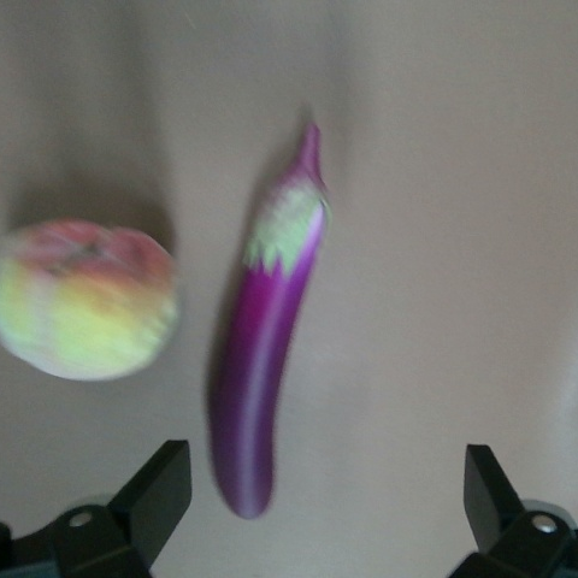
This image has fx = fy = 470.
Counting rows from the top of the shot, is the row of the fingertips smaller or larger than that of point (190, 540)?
smaller
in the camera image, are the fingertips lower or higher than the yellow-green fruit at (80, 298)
lower
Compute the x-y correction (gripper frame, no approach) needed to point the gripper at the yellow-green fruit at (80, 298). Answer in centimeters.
left: 10.1 centimeters, up: 5.9 centimeters
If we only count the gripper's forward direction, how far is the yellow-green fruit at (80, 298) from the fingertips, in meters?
0.026 meters
